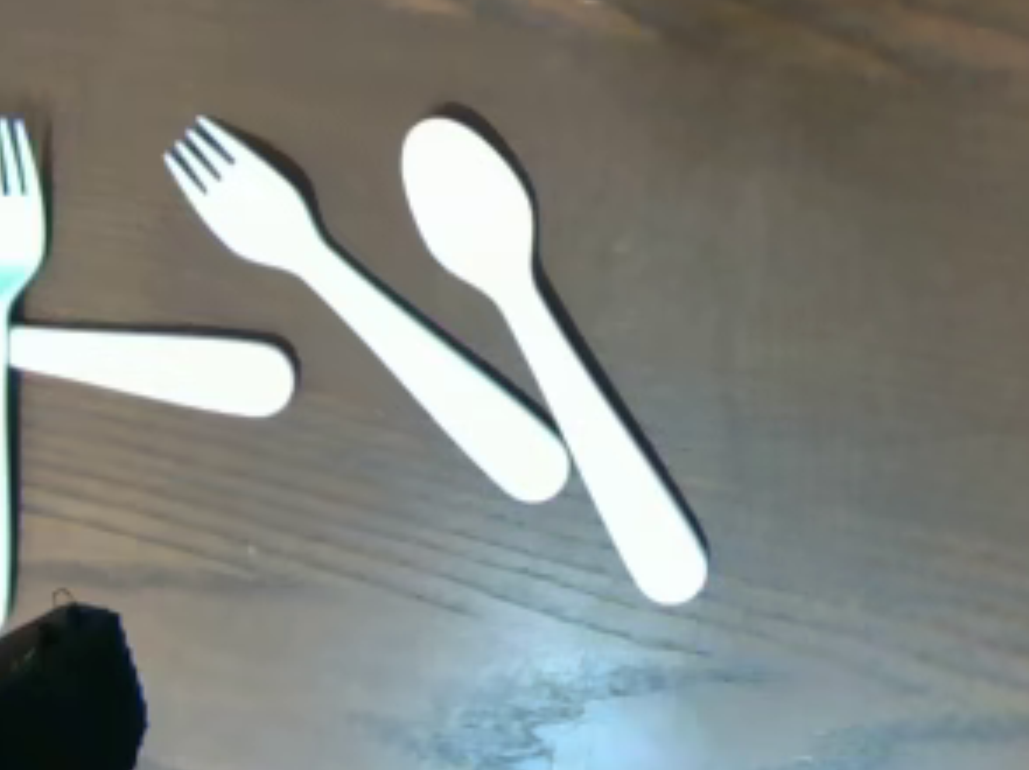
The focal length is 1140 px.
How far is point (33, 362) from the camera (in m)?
0.352
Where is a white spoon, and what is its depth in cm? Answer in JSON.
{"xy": [467, 194], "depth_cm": 34.5}
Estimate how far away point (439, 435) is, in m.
0.347
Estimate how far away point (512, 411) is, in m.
0.342
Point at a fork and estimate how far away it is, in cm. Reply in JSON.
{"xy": [246, 201], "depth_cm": 34.9}
